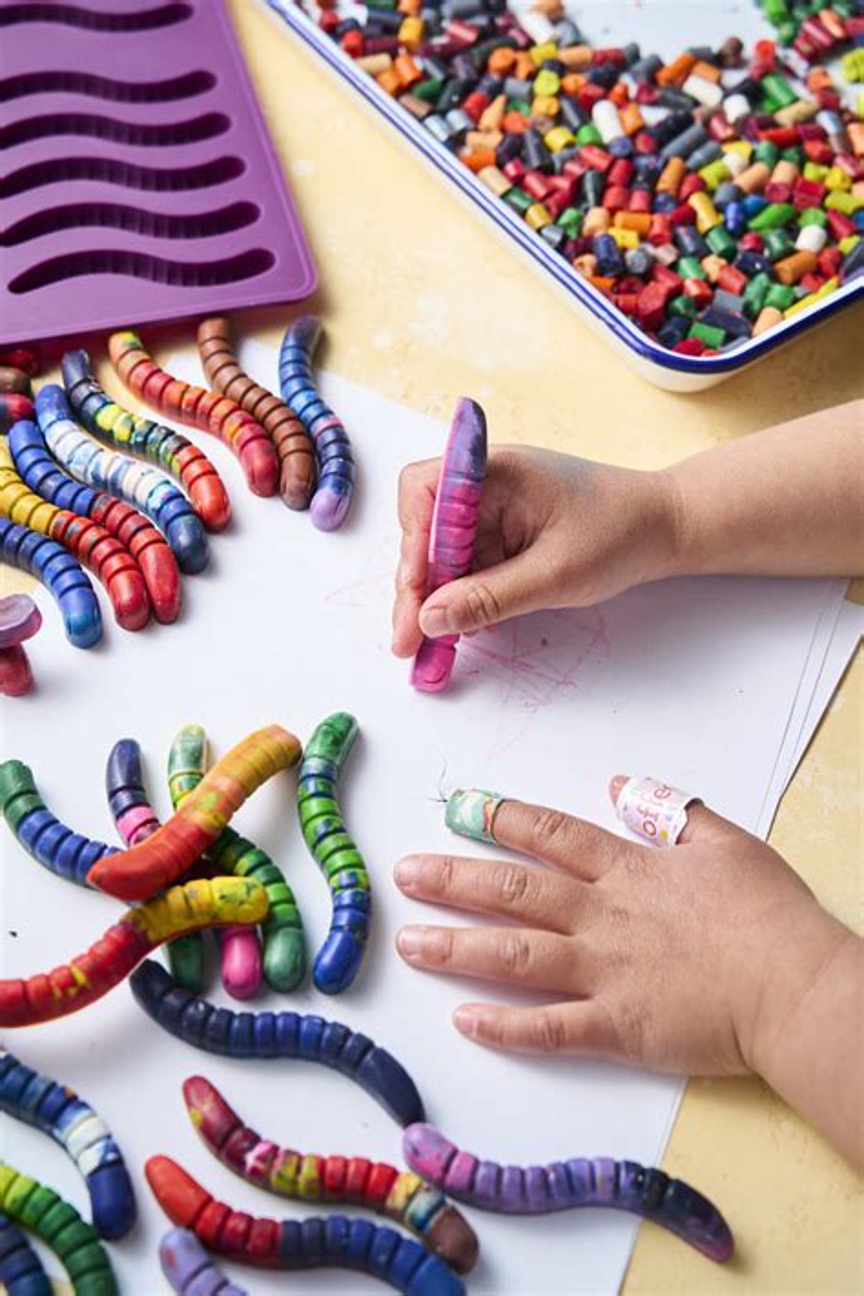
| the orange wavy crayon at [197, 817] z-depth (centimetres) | 64.8 |
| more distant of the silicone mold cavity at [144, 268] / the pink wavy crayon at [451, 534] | silicone mold cavity |
